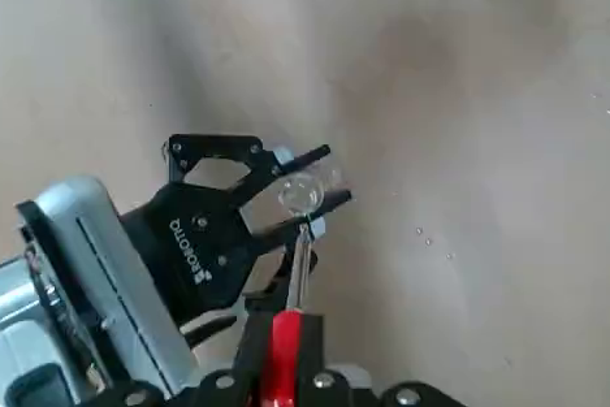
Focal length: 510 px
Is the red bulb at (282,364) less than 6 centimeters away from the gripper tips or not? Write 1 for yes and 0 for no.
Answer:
1
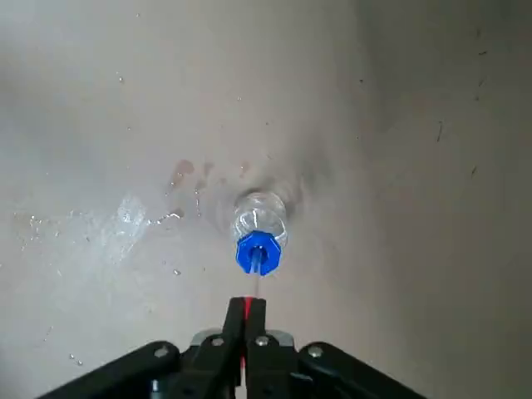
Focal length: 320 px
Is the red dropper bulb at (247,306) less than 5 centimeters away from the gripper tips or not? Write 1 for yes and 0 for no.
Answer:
1
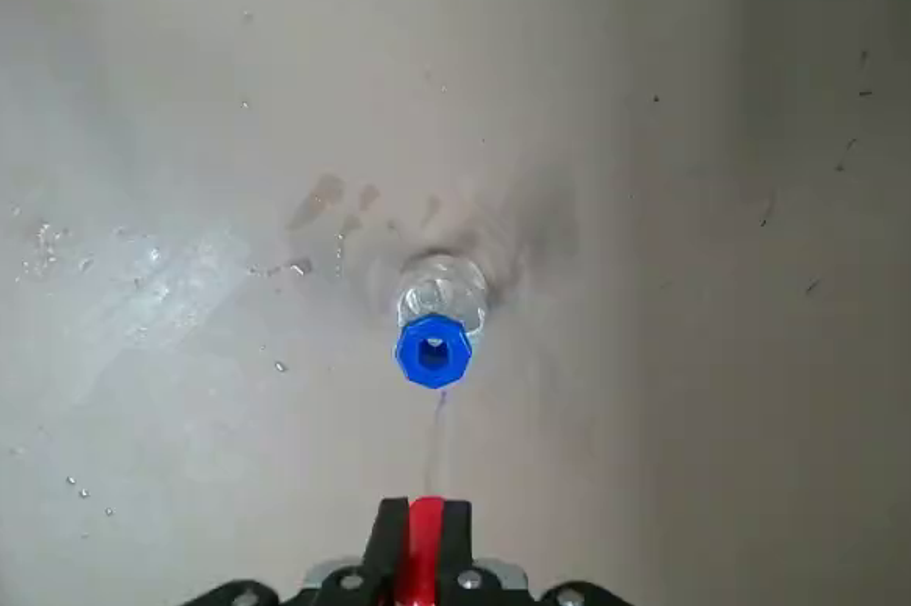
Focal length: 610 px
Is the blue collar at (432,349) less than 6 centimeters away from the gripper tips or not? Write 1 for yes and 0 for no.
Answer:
0
